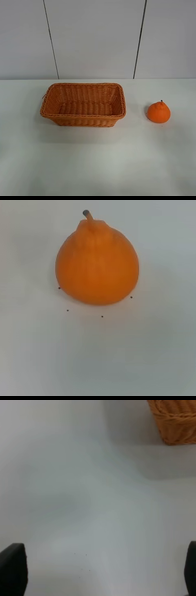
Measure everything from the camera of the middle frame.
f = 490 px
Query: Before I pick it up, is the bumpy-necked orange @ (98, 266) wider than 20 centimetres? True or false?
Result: false
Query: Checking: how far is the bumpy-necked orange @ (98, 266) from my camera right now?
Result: roughly 46.3 centimetres
